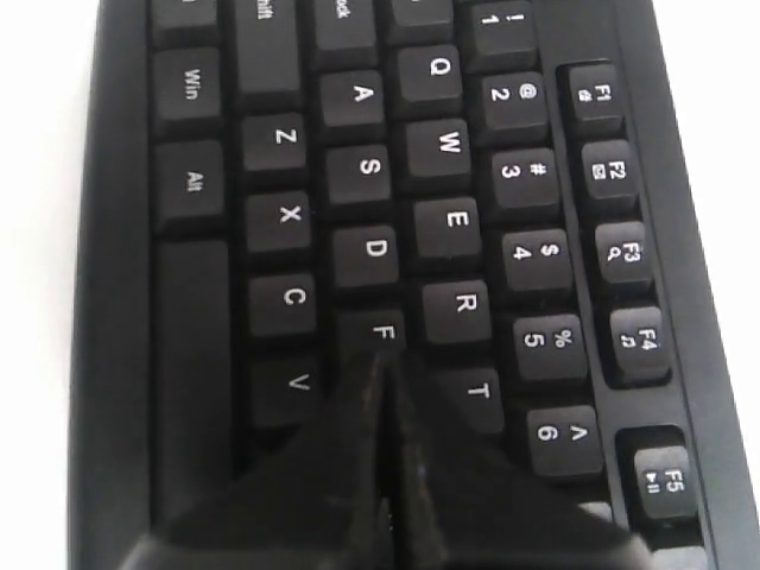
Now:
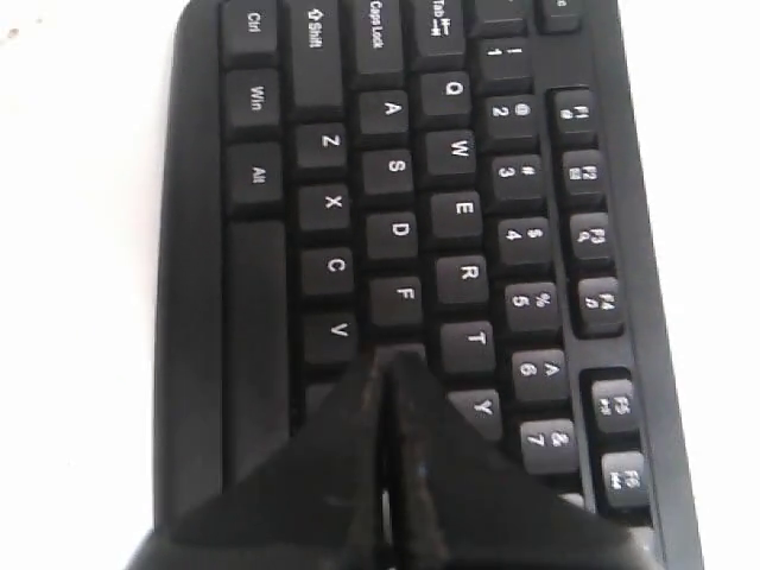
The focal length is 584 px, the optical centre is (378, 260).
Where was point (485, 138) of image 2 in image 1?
[481, 128]
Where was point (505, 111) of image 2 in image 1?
[505, 93]
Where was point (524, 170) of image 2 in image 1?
[532, 168]
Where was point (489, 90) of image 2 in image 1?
[485, 68]
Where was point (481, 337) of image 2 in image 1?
[484, 390]
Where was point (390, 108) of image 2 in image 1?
[360, 93]
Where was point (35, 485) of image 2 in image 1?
out of view
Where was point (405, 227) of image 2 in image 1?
[382, 245]
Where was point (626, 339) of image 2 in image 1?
[674, 386]
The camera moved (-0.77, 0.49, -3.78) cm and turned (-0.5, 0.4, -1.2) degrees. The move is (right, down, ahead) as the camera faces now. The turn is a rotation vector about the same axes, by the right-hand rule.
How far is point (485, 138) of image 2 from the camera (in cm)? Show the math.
Match in image 1: (481, 128)
Lens distortion: small
With the camera's turn undone = (481, 128) rotated by (0.5, -0.4, 1.2) degrees = (480, 125)
Parallax in y = 125 − 138 = -13 px
Pixels from centre = 125 − 260 = -135 px
Depth = (focal length × move down − pixels from centre × move ahead) ÷ parallax = (584 × 0.49 − (-135) × (-3.78)) ÷ (-13) = (286.16 − 510.3) ÷ (-13) = -224.14 ÷ (-13) = 17.2 cm
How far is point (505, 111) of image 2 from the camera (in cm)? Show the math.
Match in image 1: (505, 93)
Lens distortion: small
With the camera's turn undone = (505, 93) rotated by (0.5, -0.4, 1.2) degrees = (505, 90)
Parallax in y = 90 − 111 = -21 px
Pixels from centre = 90 − 260 = -170 px
Depth = (focal length × move down − pixels from centre × move ahead) ÷ parallax = (584 × 0.49 − (-170) × (-3.78)) ÷ (-21) = (286.16 − 642.6) ÷ (-21) = -356.44 ÷ (-21) = 17.0 cm
